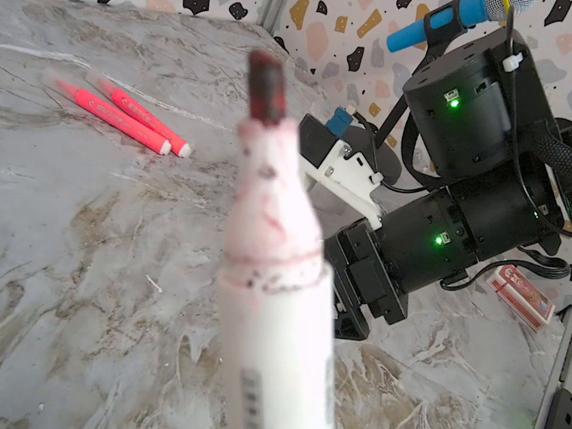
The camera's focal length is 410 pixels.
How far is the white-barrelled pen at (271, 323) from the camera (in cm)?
5.2
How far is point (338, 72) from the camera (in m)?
0.783
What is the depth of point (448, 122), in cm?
24.2
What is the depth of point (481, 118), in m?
0.237
